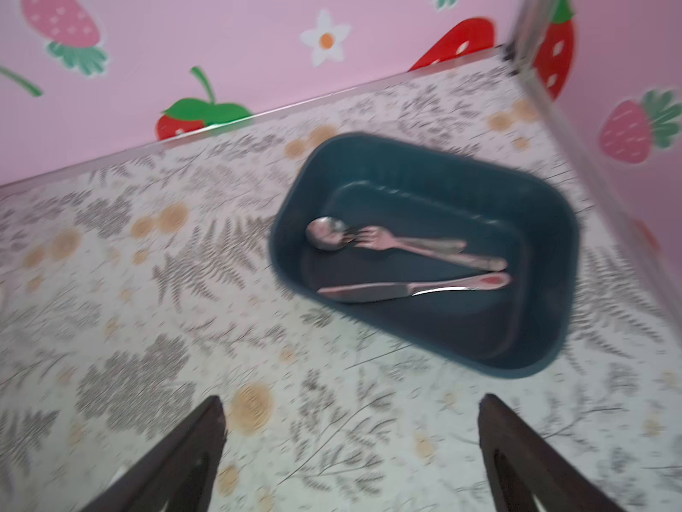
The camera sees the table knife at (390, 290) at a depth of 285 millimeters.
Looking through the camera, the dark teal tub at (434, 160) is about 270 millimeters away.
In this photo, of the surface at (463, 344) and the surface at (596, 150), the more distant one is the surface at (596, 150).
From where the picture was taken, the fork at (371, 237) is about 303 millimeters away.
From the lens, the surface at (41, 346) is about 333 millimeters away.
The depth at the surface at (486, 481) is 223 millimeters.
